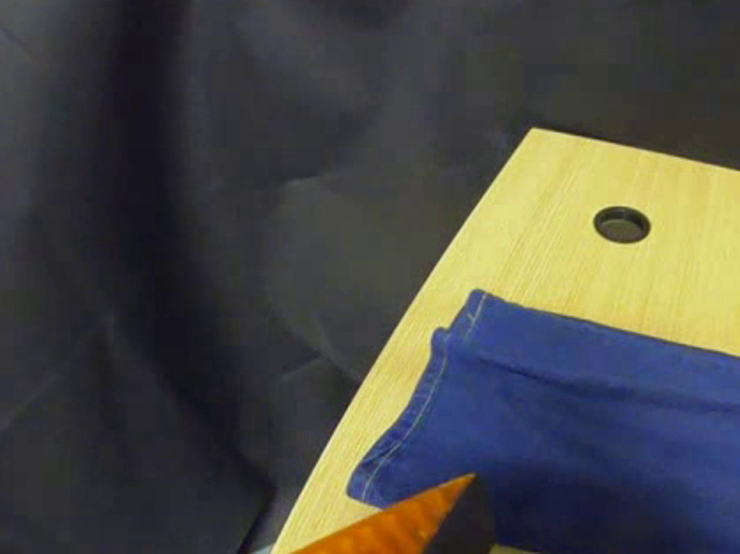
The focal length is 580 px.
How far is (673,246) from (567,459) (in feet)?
0.836

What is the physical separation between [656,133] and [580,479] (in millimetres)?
431

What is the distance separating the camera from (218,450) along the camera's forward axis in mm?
862

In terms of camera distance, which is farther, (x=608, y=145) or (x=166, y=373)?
(x=166, y=373)

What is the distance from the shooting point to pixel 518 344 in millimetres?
383

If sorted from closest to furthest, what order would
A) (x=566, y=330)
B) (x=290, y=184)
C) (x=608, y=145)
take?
(x=566, y=330)
(x=608, y=145)
(x=290, y=184)

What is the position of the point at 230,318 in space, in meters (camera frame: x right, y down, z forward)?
(-0.207, 0.066, 0.805)

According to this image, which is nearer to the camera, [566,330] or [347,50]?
[566,330]

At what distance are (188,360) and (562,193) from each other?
57.9 centimetres

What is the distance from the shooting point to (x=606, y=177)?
53.1cm

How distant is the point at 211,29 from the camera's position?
573 millimetres

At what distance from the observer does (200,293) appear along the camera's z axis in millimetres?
776

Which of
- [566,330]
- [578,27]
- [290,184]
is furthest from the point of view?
[290,184]

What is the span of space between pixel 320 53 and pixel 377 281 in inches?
13.32

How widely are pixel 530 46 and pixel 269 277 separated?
475 mm

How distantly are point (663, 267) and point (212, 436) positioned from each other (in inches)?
28.51

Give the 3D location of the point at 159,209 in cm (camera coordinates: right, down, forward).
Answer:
(-28.2, -9.0, 69.7)

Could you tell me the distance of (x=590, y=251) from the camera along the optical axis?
0.453 m

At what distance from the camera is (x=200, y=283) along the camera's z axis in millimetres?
769

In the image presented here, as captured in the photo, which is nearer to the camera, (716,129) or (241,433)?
(716,129)

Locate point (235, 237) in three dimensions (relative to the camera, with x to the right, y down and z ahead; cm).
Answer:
(-18.6, -5.6, 75.1)

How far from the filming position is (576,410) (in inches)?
13.05

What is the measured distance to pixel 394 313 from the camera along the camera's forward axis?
78.6 cm
